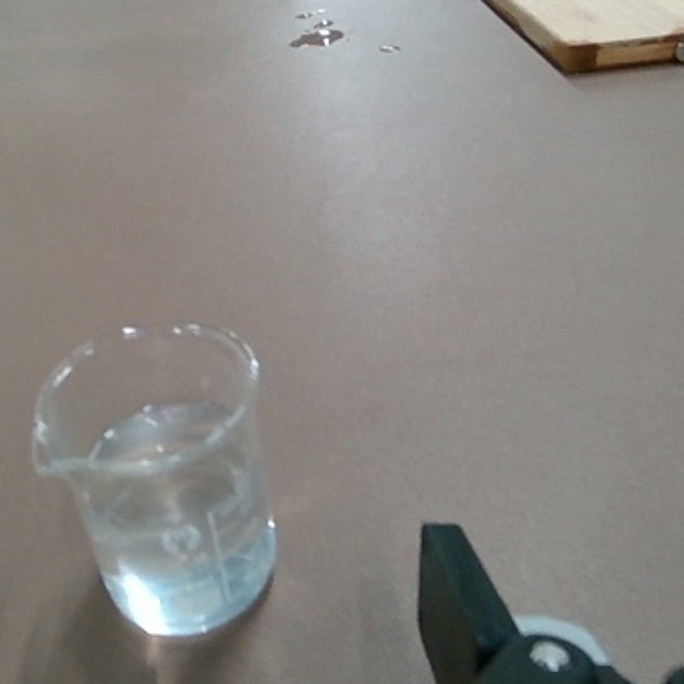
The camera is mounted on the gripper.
The Euclidean distance from the gripper fingertips to the cup at (x=157, y=477) is 1.8 cm.
